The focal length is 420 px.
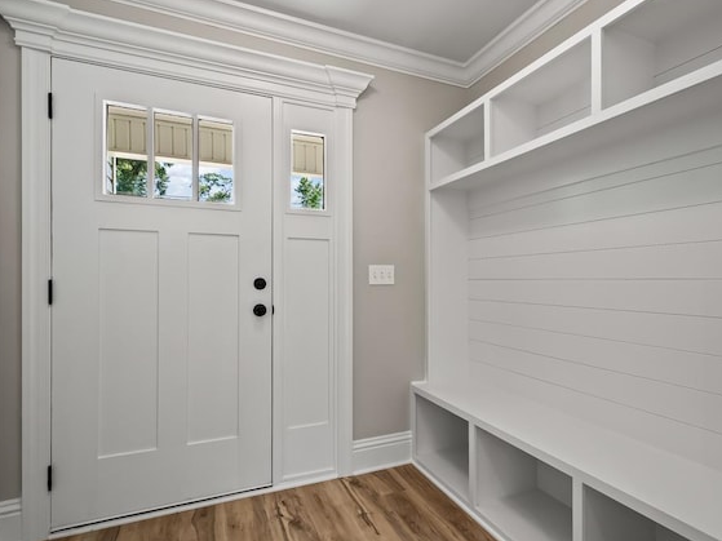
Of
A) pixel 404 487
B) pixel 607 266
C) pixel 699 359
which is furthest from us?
pixel 404 487

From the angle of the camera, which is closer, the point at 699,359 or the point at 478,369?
the point at 699,359

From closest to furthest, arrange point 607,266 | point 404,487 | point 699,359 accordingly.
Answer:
point 699,359
point 607,266
point 404,487

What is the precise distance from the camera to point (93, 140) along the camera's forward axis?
6.26 feet

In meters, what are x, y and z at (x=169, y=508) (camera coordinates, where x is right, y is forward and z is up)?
(-0.89, 2.00, -1.12)

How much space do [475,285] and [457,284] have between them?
11 centimetres

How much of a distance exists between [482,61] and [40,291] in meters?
2.57

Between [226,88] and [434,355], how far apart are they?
1.84 m

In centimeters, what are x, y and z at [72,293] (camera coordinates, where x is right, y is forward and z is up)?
(-125, 187, -10)

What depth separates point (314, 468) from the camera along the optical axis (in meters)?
2.26

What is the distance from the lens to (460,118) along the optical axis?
87.1 inches

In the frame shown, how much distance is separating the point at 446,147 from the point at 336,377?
4.97 ft

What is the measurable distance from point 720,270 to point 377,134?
1.75 m

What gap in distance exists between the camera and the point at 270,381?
7.16ft

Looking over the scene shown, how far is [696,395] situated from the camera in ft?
4.55

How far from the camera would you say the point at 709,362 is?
135cm

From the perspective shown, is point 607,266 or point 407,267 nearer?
point 607,266

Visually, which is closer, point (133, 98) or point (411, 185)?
point (133, 98)

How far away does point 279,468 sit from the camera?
7.17 feet

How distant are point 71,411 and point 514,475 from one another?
2.03 metres

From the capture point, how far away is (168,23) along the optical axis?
205cm

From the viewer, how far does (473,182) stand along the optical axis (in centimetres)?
232

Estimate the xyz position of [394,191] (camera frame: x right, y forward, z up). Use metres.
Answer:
(0.20, 2.49, 0.47)
